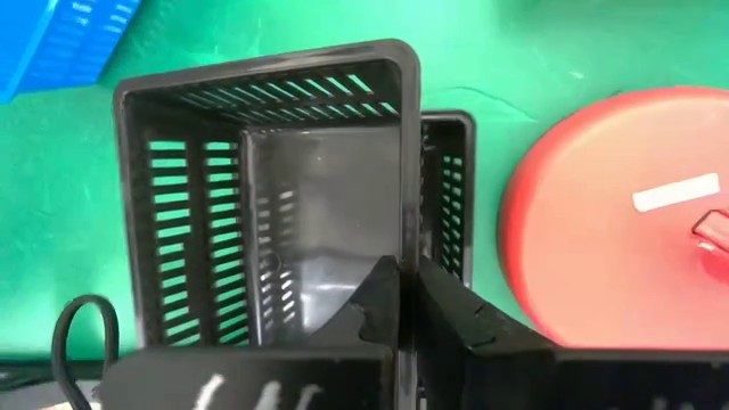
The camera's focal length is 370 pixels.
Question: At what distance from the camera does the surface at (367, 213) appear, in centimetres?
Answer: 16.4 cm

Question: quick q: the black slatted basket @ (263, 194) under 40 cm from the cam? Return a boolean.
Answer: True

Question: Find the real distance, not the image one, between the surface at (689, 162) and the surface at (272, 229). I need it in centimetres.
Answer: 19.7 cm

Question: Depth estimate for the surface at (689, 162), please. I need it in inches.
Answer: 6.6 in

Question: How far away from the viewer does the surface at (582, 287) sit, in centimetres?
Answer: 18.3 cm

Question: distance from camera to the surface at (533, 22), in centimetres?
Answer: 19.1 cm

